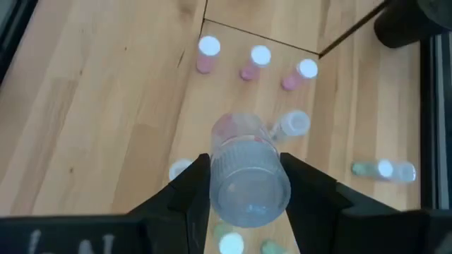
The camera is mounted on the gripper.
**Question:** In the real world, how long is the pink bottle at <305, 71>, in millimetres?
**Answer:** Lengthwise, the pink bottle at <305, 71> comes in at around 60 millimeters.

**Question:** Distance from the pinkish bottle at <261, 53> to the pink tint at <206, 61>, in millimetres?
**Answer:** The Euclidean distance from the pink tint at <206, 61> to the pinkish bottle at <261, 53> measures 71 millimeters.

